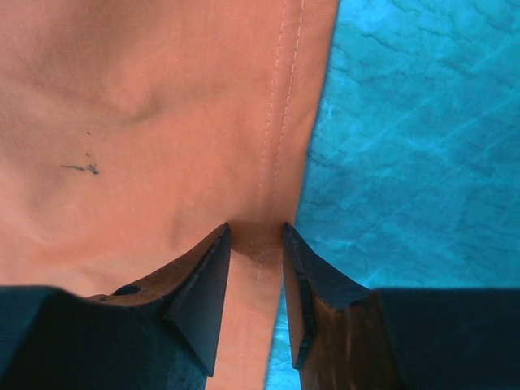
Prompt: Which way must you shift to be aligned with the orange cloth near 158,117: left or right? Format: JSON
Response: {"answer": "left"}

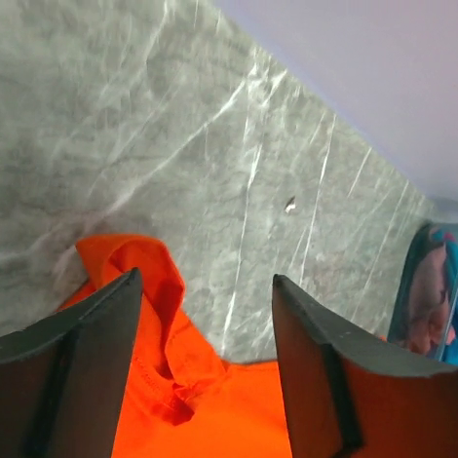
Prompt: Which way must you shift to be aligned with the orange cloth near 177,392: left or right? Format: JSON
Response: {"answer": "left"}

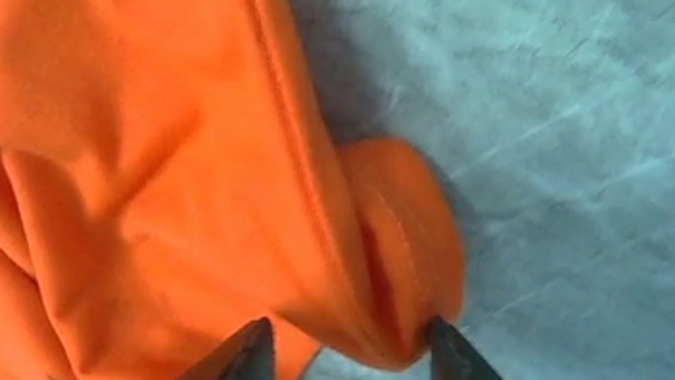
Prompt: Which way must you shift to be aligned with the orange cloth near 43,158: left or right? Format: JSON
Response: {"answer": "left"}

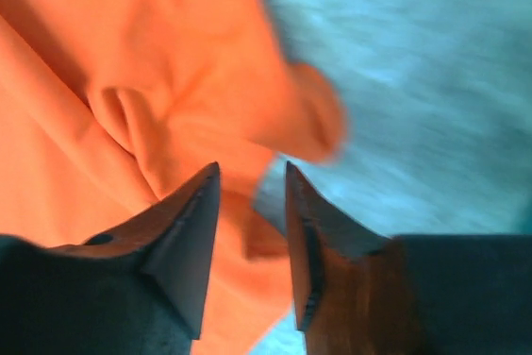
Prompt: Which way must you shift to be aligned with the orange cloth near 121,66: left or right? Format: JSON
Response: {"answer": "left"}

